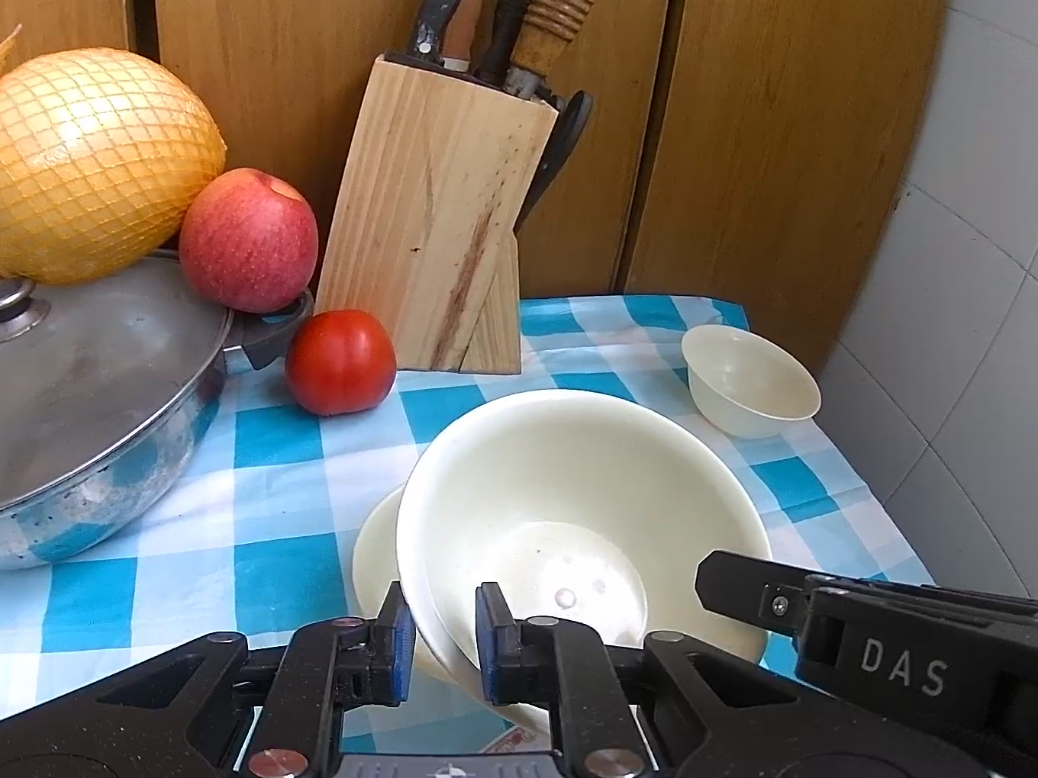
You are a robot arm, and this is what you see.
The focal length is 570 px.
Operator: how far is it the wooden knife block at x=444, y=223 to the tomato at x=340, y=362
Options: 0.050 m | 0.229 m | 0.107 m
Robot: 0.107 m
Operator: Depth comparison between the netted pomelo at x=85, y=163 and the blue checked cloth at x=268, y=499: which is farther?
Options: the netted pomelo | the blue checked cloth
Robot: the blue checked cloth
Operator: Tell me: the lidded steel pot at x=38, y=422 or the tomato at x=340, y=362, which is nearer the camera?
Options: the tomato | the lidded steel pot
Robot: the lidded steel pot
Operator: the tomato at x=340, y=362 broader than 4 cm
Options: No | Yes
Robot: Yes
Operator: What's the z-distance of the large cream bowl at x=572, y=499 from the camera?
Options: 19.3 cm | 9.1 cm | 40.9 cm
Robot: 19.3 cm
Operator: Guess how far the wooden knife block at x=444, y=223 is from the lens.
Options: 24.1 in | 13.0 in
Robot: 13.0 in
